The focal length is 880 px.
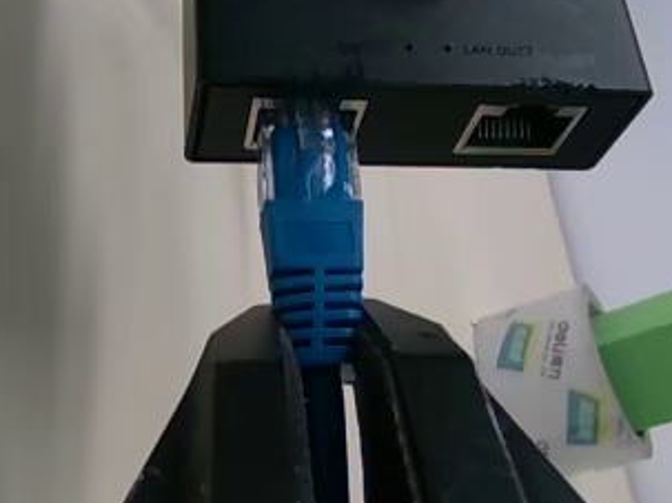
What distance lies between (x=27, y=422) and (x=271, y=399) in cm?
10.5

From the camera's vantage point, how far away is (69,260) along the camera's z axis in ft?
0.635

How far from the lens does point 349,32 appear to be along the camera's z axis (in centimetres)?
10.6

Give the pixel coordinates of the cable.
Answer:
[313, 211]

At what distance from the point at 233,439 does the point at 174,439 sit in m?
0.013

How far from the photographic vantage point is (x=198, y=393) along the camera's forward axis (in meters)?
0.082

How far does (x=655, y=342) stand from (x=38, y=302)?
0.297 m

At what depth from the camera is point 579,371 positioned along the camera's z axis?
0.394 metres

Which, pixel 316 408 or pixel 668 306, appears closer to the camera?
pixel 316 408

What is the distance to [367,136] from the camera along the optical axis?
0.111m

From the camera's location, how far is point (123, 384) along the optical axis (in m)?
0.194

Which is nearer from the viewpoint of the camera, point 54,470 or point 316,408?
point 316,408

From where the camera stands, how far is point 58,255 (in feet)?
0.625

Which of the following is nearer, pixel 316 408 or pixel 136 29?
pixel 316 408

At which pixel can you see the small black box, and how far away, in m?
[415, 1], 0.110 m

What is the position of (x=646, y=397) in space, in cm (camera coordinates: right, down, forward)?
(13.4, 6.4, 40.3)

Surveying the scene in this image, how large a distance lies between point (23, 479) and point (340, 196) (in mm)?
96

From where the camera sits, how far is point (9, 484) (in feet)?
0.508

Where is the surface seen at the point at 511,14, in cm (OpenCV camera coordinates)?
(2.1, -2.9, 11.1)
